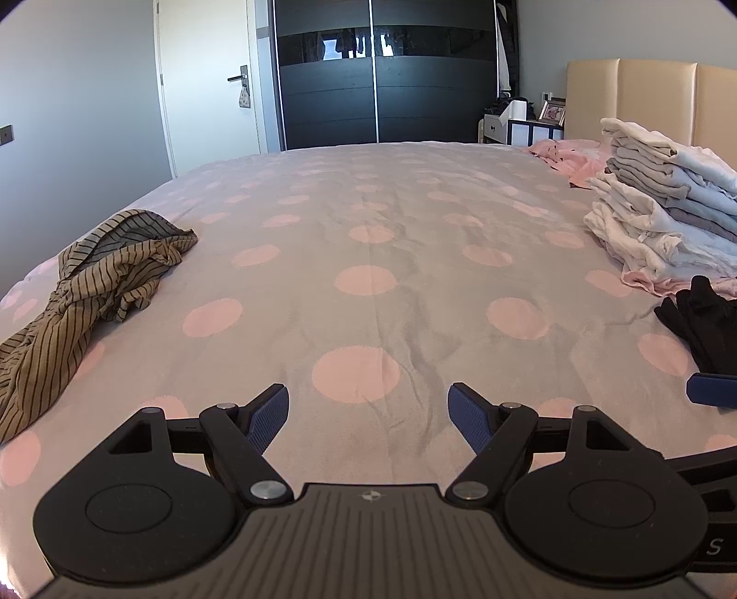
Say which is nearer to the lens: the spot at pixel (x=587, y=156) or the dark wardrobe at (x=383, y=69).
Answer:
I'd say the spot at pixel (x=587, y=156).
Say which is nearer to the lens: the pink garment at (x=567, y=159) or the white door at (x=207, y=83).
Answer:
I'd say the pink garment.
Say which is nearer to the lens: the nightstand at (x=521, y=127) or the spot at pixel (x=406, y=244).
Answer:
I'd say the spot at pixel (x=406, y=244).
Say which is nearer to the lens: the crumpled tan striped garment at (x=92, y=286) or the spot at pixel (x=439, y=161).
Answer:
I'd say the crumpled tan striped garment at (x=92, y=286).
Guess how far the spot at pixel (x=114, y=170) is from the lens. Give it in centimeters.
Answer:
The depth is 161.5 centimeters.
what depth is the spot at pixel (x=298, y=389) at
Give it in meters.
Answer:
About 0.267 meters.
